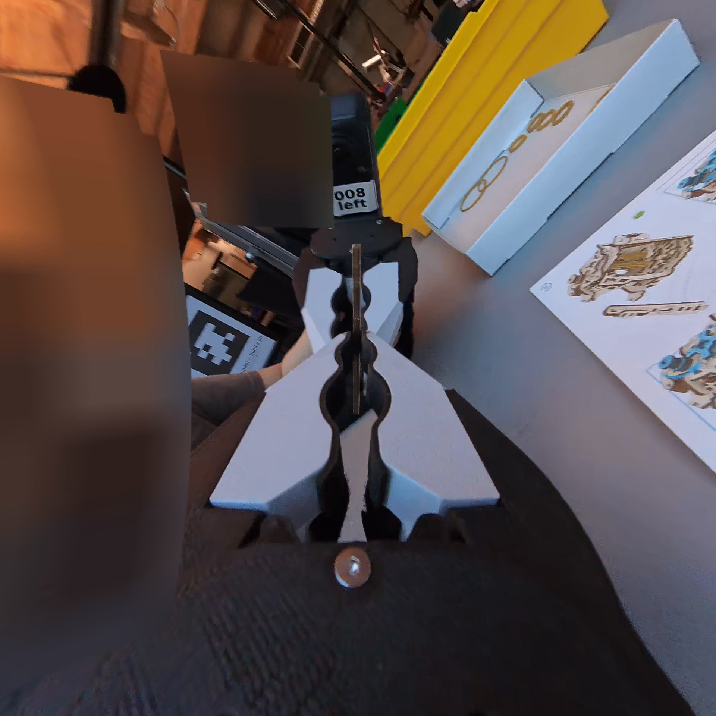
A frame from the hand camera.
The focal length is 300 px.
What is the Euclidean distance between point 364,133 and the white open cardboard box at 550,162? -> The Euclidean distance from point 364,133 to the white open cardboard box at 550,162 measures 0.14 m.
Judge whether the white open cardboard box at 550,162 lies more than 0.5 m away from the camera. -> No.
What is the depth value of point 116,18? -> The z-distance from the camera to point 116,18 is 2.57 m.
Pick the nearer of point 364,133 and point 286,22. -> Comparing point 364,133 and point 286,22, the smaller distance from the camera belongs to point 364,133.
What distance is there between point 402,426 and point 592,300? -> Straight-line distance, point 402,426 to point 592,300: 0.16 m.
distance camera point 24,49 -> In this image, the depth of point 24,49 is roughly 2.50 m.
